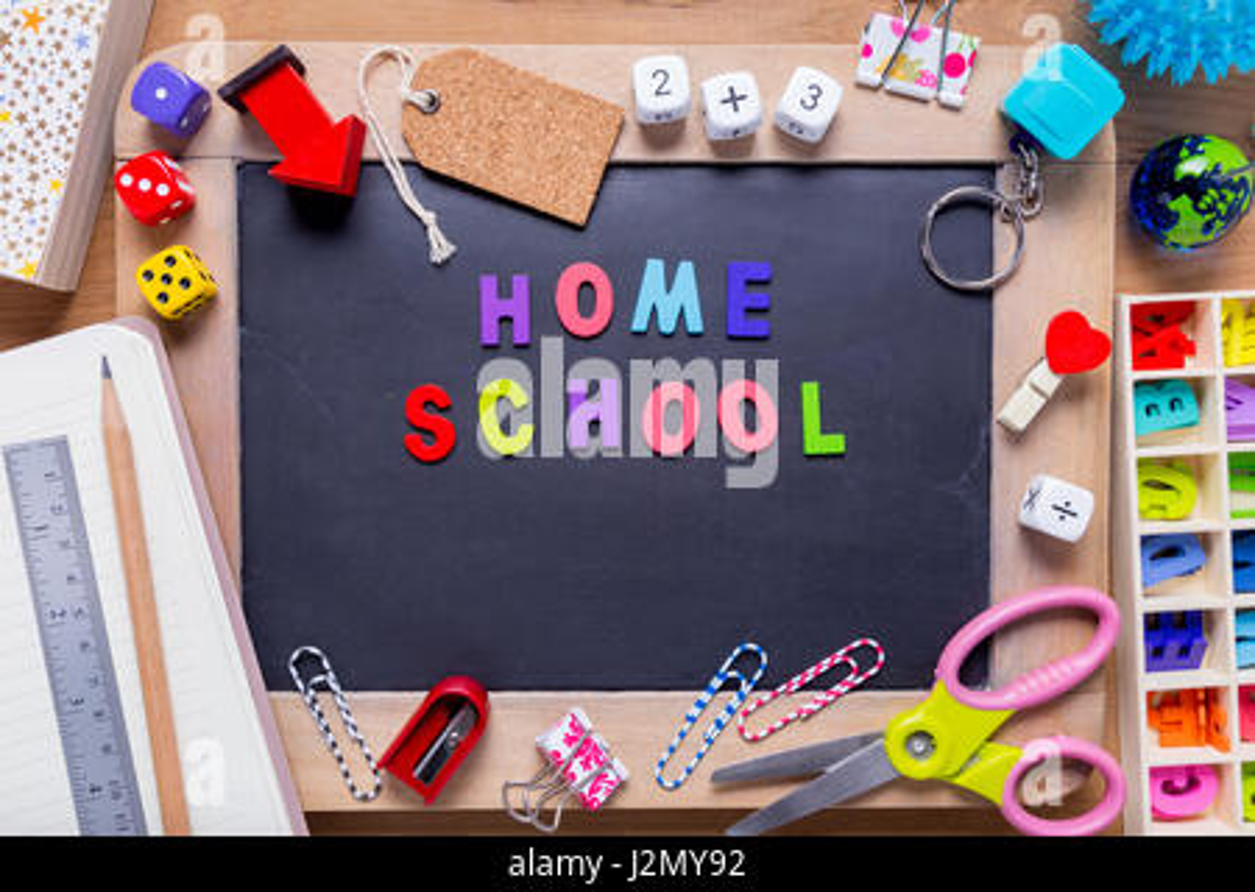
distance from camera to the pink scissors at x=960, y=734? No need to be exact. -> Roughly 15 inches.
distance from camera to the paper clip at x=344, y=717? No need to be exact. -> Roughly 15 inches.
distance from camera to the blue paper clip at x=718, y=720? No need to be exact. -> Roughly 15 inches.
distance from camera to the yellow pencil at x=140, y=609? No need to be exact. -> Roughly 15 inches.
